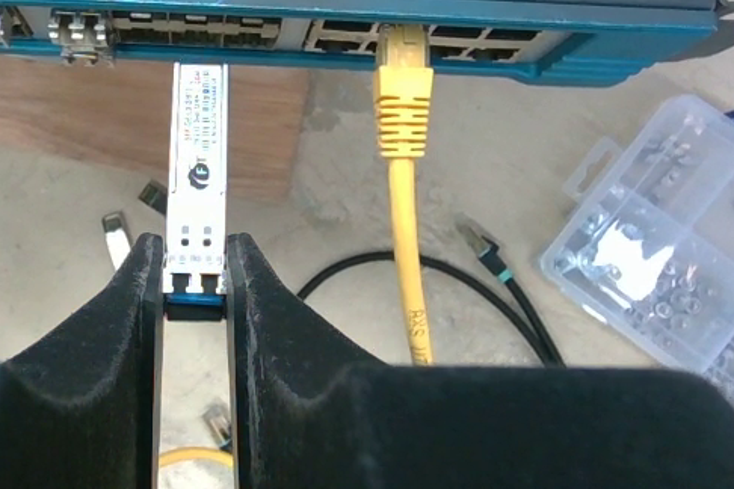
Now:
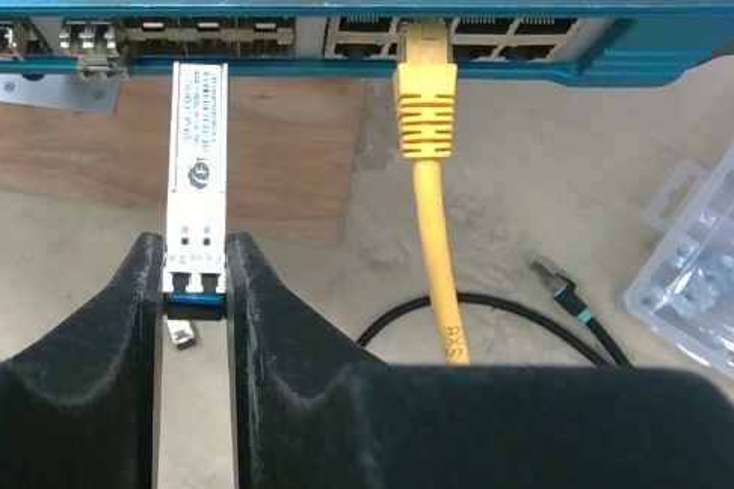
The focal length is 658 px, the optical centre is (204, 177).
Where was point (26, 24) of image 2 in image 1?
[12, 11]
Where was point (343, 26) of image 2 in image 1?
[327, 25]
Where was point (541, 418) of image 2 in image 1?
on the gripper
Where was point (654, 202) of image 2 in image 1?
[574, 174]
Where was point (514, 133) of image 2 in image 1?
[454, 102]
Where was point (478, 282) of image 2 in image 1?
hidden
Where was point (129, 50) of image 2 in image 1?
[114, 37]
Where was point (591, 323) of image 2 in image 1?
[509, 282]
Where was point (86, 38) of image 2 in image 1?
[76, 29]
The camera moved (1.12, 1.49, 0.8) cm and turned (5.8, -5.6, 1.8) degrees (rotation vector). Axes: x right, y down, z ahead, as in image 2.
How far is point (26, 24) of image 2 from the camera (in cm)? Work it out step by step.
In image 1: (12, 11)
Lens distortion: small
Corrected for the turn = (12, 11) rotated by (-5.8, 5.6, -1.8) degrees = (79, 88)
Shift in y = 88 - 24 = 64 px
Pixels from centre = 88 - 177 = -89 px
Depth = (focal length * move down - pixels from centre * move ahead) / shift = (658 * 1.49 - (-89) * 0.8) / 64 = (980.42 - (-71.2)) / 64 = 1051.62 / 64 = 16.4 cm
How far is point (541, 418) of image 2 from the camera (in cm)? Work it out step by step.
In image 1: it moves with the camera, so can't triangulate
Depth by eye: about 3.3 cm
